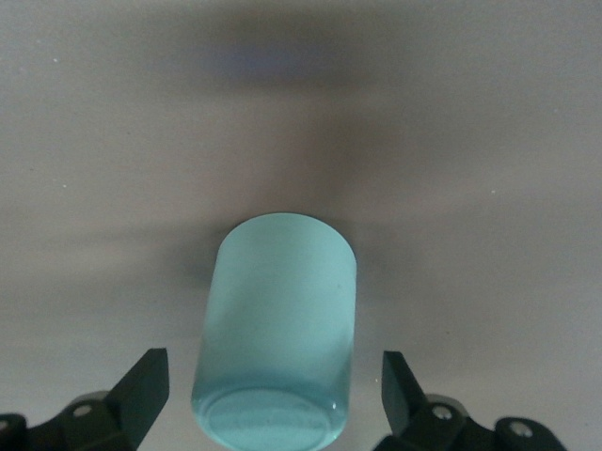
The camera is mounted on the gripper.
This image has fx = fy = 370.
> Are my finger tips less than 0.03 m off from the pale grey-green cup at [277, 310]? Return JSON.
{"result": false}
